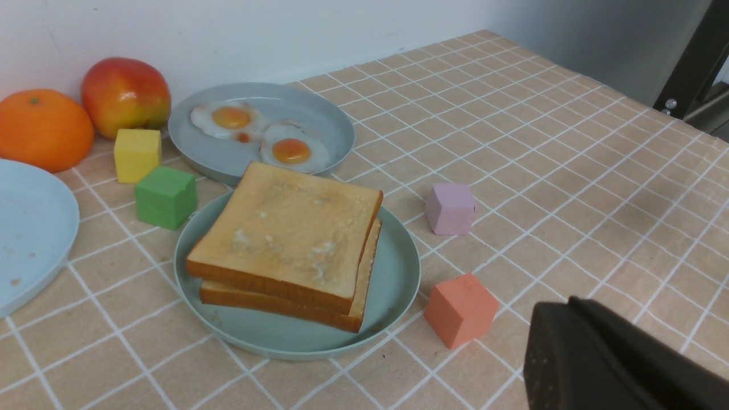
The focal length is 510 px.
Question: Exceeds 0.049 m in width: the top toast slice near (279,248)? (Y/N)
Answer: Y

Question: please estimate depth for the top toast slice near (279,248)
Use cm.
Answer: Approx. 36.8 cm

